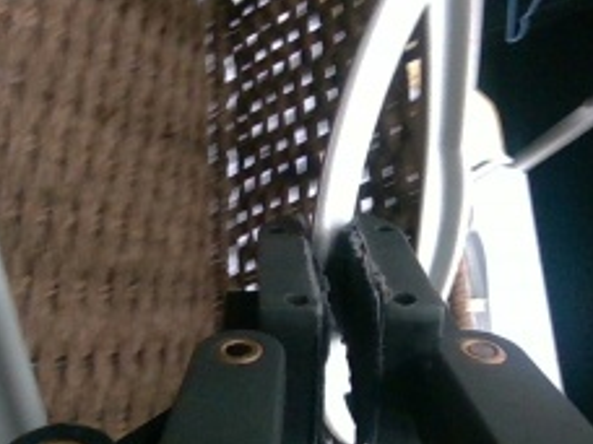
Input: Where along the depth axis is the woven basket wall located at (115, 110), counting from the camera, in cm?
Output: Its depth is about 23.5 cm.
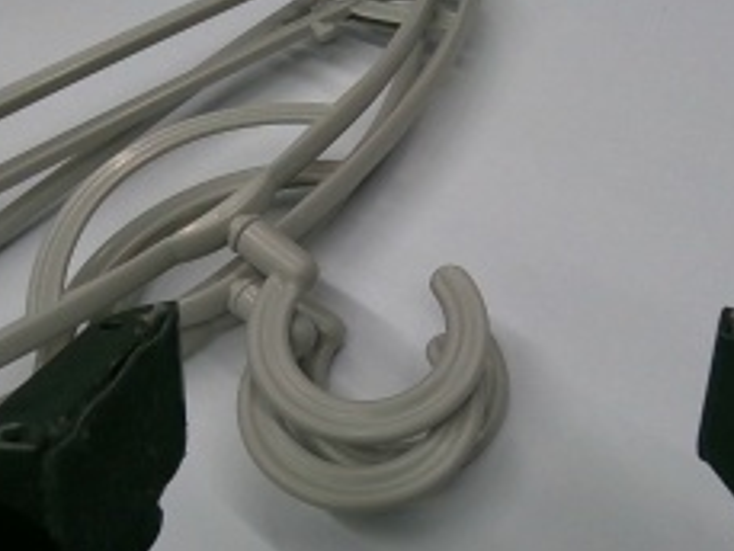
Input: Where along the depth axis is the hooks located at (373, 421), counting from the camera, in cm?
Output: Its depth is about 16.5 cm.
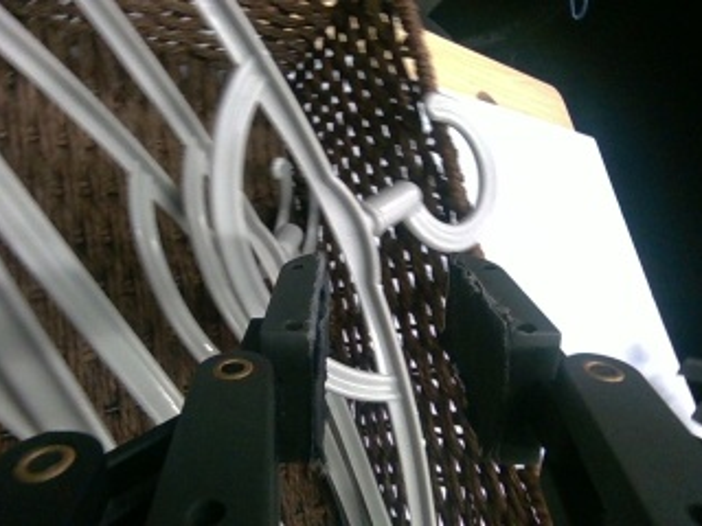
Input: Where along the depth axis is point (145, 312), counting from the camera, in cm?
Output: Its depth is about 22.5 cm.
